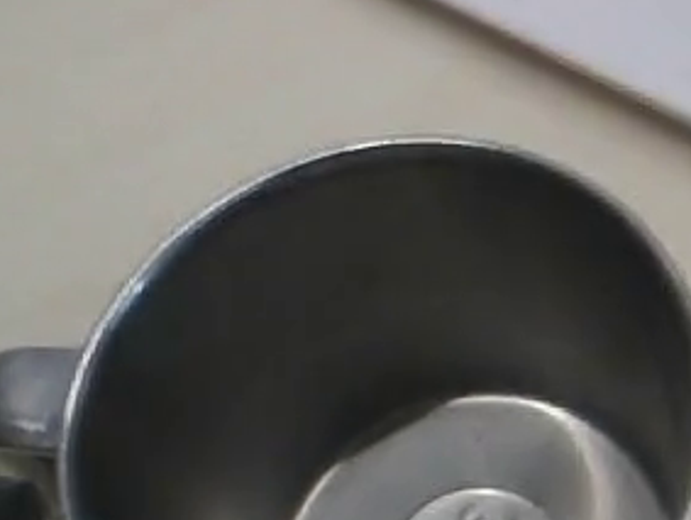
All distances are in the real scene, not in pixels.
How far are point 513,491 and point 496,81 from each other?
101mm

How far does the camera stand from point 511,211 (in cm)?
17.6

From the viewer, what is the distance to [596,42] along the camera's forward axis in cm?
26.7

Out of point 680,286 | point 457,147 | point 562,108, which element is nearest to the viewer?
point 680,286

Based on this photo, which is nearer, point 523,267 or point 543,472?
point 523,267

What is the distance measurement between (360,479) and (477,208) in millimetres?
71

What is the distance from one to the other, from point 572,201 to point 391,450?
0.081m

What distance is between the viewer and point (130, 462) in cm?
17.0

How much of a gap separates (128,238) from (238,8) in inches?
2.69

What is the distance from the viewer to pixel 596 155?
25.6cm

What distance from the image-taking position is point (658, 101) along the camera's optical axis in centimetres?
25.1

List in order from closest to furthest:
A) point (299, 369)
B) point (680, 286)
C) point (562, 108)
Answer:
point (680, 286)
point (299, 369)
point (562, 108)

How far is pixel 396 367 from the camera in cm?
21.6

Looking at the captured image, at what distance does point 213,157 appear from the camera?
28.0 centimetres

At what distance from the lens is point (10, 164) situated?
293 millimetres

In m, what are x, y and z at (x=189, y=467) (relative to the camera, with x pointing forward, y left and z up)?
(0.187, 0.024, -0.032)

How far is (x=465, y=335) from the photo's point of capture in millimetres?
209

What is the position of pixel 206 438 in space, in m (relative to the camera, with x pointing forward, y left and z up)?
(0.190, 0.021, -0.028)

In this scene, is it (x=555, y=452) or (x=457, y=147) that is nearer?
(x=457, y=147)

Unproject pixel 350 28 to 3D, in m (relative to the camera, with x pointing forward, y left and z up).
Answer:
(0.292, -0.001, 0.055)

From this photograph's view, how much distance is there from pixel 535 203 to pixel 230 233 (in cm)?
4.4
